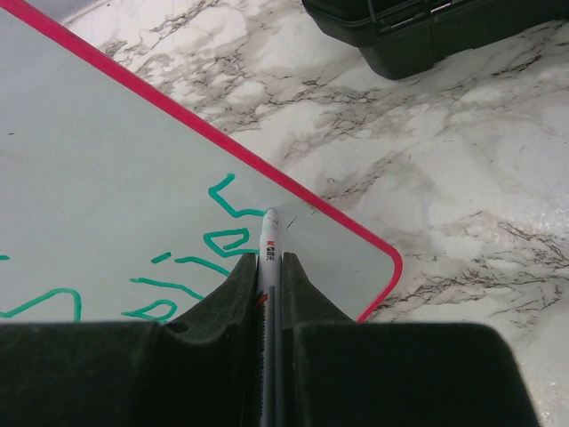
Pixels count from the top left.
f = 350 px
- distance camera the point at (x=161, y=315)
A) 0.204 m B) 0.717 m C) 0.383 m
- A
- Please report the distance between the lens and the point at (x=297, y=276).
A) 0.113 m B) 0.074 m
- A
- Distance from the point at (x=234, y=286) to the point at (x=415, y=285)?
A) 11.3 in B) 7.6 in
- B
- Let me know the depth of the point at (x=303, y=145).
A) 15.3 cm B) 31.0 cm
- B
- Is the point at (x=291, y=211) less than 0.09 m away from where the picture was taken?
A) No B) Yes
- A
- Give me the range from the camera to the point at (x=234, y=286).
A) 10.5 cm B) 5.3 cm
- A
